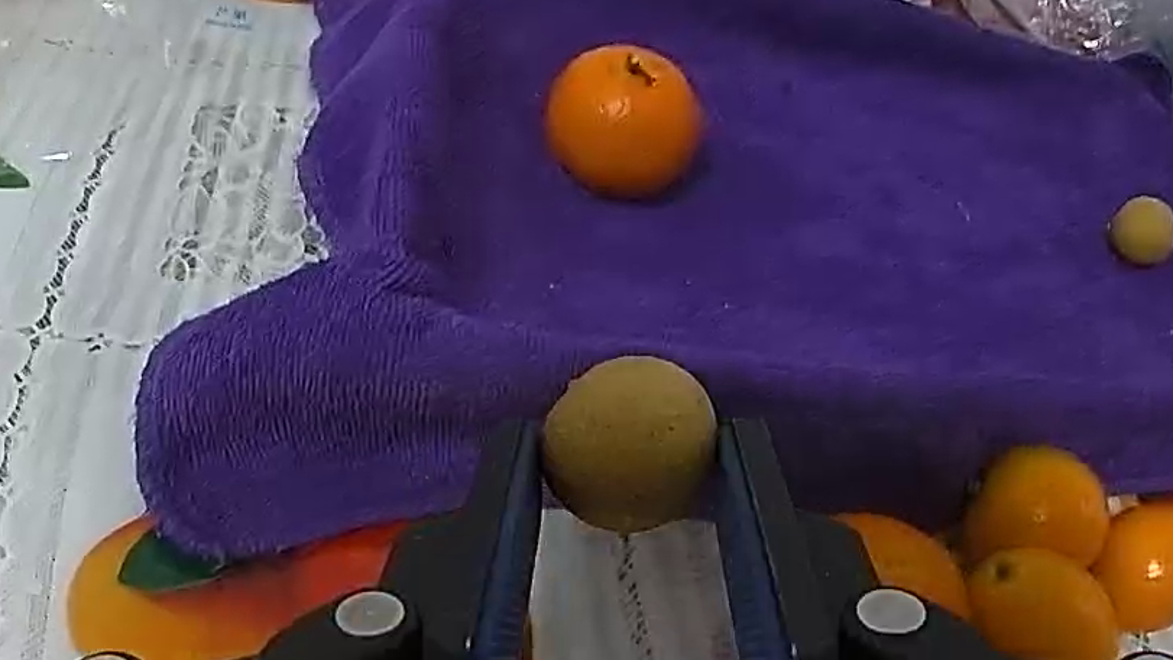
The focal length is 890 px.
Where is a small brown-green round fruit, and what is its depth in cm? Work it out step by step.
Position in the image: (626, 437)
Opposite edges: (591, 523), (664, 360)
Span in pixels = sqrt((664 - 591)^2 + (523 - 360)^2) = 179 px
Physical span ≈ 2.4 cm
Depth = focal length * physical span / span in pixels = 890 * 2.4 / 179 = 11.9 cm
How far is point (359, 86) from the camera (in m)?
0.22
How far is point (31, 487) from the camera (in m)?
0.14
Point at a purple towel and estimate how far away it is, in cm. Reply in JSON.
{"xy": [884, 267], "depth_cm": 25.8}
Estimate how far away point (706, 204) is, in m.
0.26
